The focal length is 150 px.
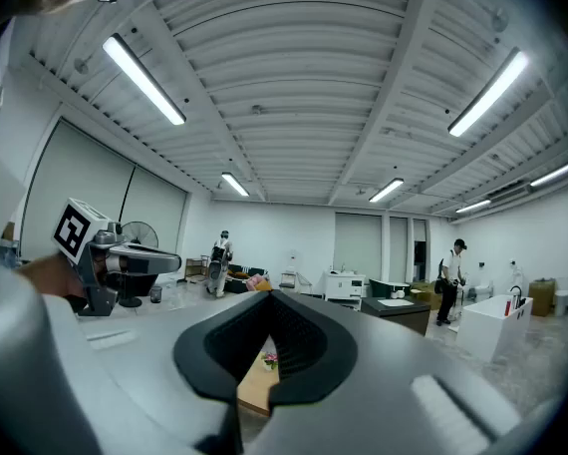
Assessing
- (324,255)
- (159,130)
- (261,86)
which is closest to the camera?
(261,86)

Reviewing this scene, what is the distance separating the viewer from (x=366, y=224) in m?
4.55

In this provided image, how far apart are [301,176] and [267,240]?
2.24 meters

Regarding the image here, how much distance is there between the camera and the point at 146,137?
1.81m

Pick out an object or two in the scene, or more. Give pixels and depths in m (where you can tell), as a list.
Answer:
- table (253, 388)
- flowers (269, 359): 0.827 m

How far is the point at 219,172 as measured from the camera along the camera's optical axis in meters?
3.28

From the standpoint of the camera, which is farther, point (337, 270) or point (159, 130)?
point (337, 270)

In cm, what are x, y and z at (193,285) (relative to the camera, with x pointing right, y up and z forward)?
(-232.8, -155.1, 342.2)

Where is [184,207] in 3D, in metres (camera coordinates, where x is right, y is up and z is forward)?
(-2.895, 0.584, 3.859)

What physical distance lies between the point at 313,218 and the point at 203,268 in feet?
12.69

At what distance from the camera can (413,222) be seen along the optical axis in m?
4.32

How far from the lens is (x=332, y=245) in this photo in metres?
4.39

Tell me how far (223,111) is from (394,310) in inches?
122.45

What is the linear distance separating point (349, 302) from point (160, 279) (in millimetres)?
4876

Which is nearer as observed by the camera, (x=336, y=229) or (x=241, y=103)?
(x=241, y=103)

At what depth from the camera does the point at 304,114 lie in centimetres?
155.7

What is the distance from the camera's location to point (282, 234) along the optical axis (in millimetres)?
4558

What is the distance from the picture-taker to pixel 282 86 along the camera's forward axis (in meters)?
1.20
